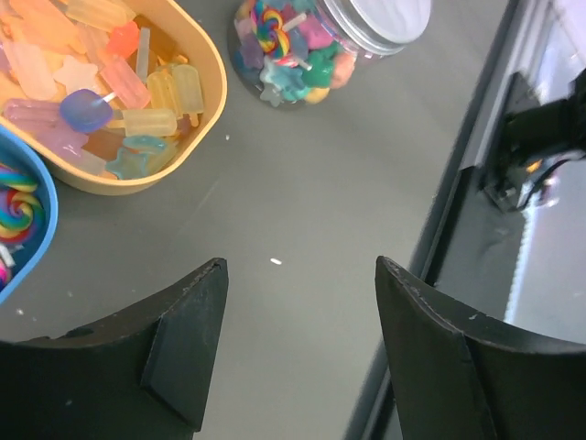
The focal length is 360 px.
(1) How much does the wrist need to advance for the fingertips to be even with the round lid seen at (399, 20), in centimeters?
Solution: Something like 11.8 cm.
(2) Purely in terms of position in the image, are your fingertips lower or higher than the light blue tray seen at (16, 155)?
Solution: The fingertips are lower in the image.
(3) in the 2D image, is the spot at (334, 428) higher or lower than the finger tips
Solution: The spot at (334, 428) is lower in the 2D image.
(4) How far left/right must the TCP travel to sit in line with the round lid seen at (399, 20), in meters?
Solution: Should be 0.051 m to the right.
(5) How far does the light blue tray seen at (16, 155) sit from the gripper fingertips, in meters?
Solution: Approximately 0.128 m.
